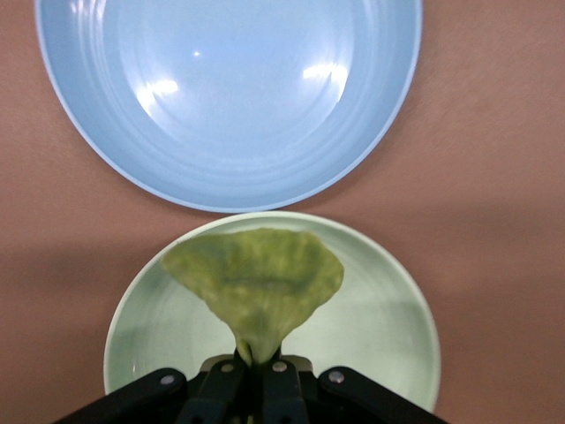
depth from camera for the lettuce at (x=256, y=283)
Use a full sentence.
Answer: The lettuce at (x=256, y=283) has a depth from the camera of 147 mm.
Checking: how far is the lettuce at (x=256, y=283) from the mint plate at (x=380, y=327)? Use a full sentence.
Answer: From the lettuce at (x=256, y=283) to the mint plate at (x=380, y=327) it is 109 mm.
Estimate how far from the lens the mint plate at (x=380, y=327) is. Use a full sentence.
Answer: The distance from the camera to the mint plate at (x=380, y=327) is 215 mm.
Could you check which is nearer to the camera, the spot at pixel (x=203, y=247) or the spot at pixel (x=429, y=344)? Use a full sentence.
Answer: In this photo, of the spot at pixel (x=203, y=247) and the spot at pixel (x=429, y=344), the one closer to the camera is the spot at pixel (x=203, y=247).
